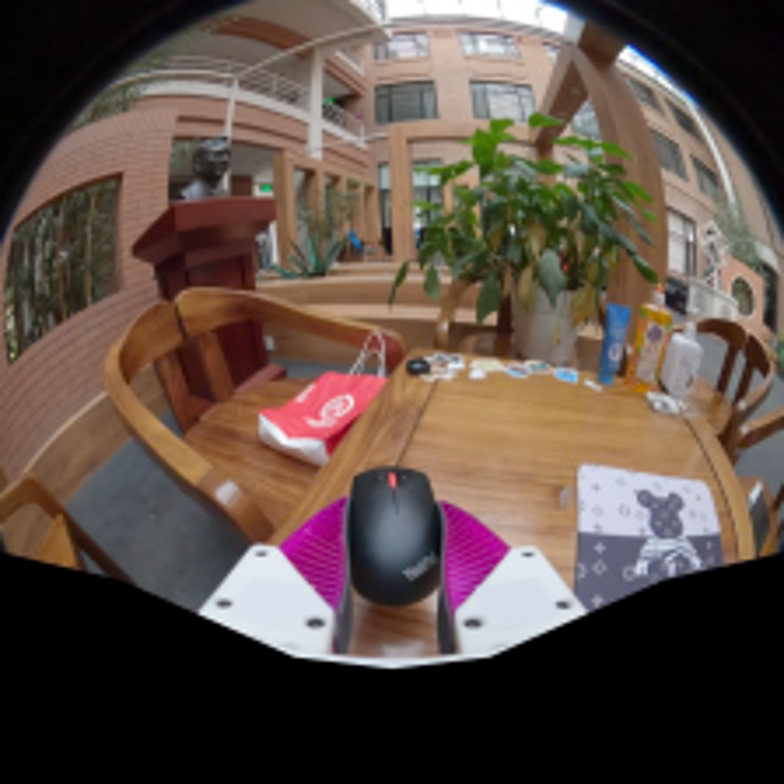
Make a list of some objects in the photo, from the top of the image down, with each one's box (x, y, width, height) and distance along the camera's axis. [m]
- green potted plant: [416, 119, 242, 241], 0.776 m
- red wooden pedestal: [133, 196, 154, 203], 1.045 m
- wooden chair: [105, 287, 273, 255], 0.602 m
- blue tube: [598, 304, 32, 81], 0.452 m
- red shopping bag: [259, 332, 126, 134], 0.658 m
- sticker: [553, 368, 25, 17], 0.541 m

